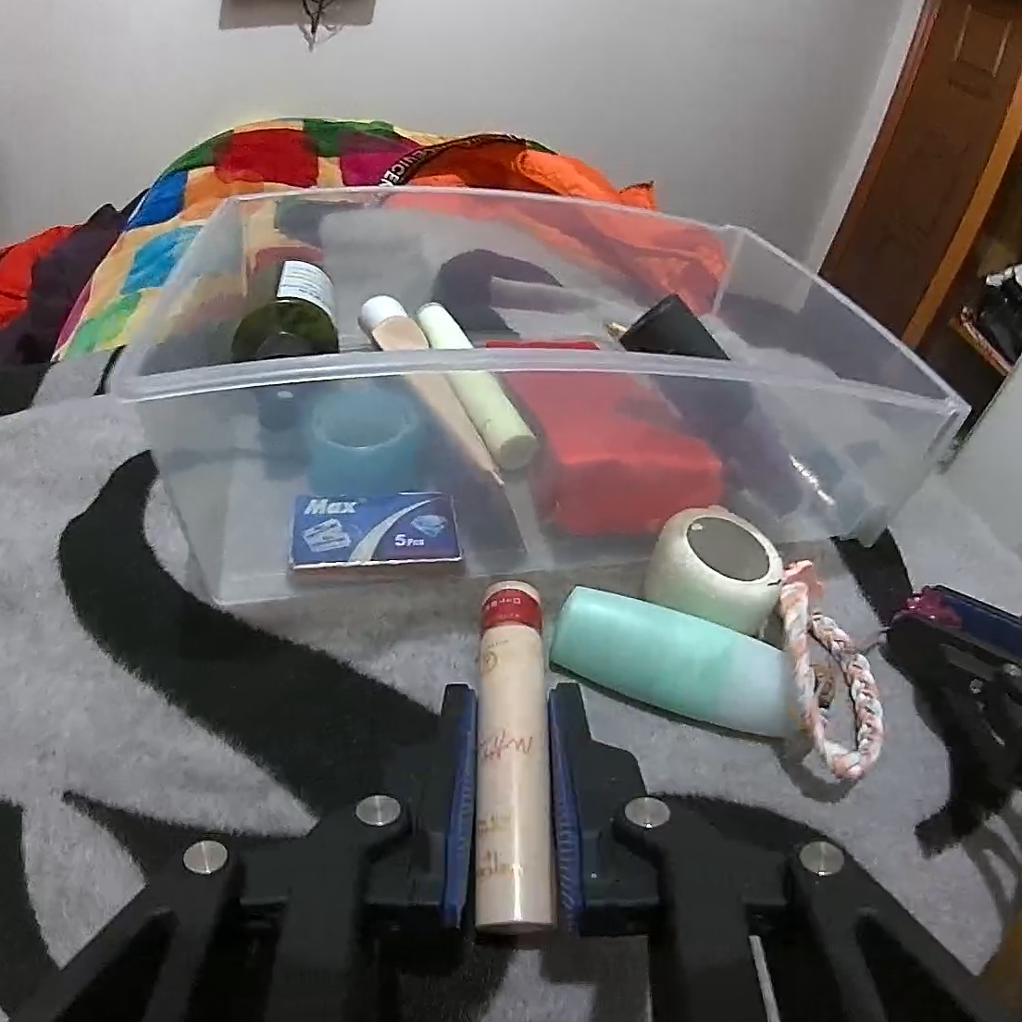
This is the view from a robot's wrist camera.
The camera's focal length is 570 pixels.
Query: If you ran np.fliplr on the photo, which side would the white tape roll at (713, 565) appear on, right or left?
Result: Left
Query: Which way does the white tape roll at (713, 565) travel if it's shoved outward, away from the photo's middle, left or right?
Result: Right
